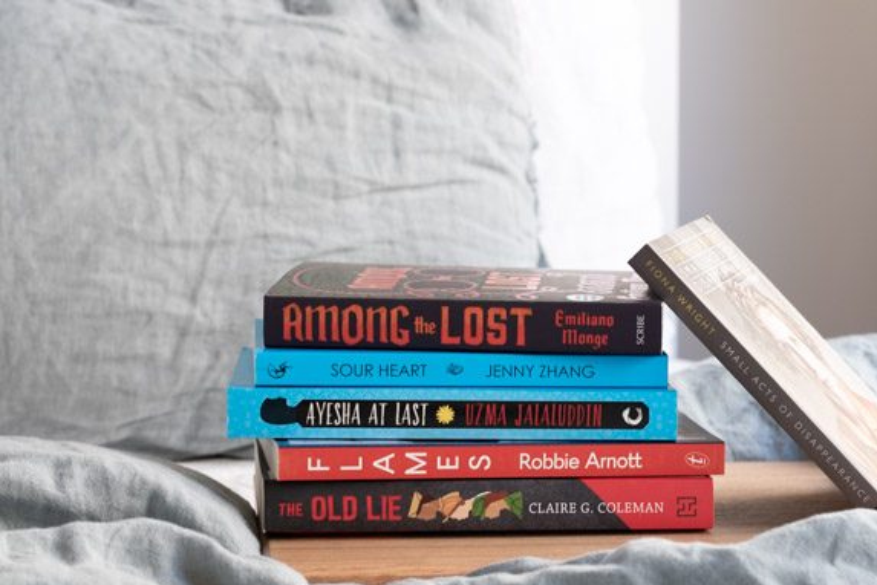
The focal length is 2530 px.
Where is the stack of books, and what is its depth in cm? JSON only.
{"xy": [467, 406], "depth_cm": 129.4}
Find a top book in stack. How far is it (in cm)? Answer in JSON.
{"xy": [462, 310], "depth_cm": 128.5}
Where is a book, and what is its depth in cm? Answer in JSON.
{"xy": [496, 457], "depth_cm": 129.4}
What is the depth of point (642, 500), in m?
1.310
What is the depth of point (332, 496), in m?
1.290
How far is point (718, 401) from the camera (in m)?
1.552
